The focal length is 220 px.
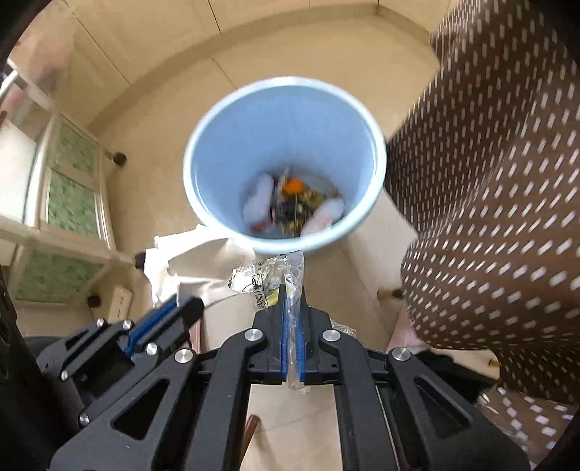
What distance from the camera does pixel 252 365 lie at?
7.0 cm

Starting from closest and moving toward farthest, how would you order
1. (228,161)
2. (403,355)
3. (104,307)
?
1. (403,355)
2. (228,161)
3. (104,307)

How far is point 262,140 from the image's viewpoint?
0.344 m

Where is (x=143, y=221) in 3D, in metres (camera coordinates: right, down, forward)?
(-0.408, -0.043, 0.531)

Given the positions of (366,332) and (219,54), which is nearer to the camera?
(366,332)

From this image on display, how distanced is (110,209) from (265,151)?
57.9 cm

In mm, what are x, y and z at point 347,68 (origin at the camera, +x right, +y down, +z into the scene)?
(192, -554, 566)

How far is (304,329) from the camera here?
87 mm

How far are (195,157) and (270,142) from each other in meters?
0.154

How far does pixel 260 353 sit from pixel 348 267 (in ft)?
1.301

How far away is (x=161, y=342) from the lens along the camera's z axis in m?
0.097

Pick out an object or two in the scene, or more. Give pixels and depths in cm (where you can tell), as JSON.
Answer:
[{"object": "crumpled clear plastic wrapper", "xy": [264, 275]}, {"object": "orange scrap", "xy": [292, 186], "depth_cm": 40.3}]

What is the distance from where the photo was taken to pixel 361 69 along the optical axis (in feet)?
1.839

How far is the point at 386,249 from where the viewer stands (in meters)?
0.446

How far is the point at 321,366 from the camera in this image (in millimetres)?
69

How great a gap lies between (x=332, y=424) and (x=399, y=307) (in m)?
0.319

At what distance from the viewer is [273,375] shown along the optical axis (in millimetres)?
67

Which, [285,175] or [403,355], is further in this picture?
[285,175]
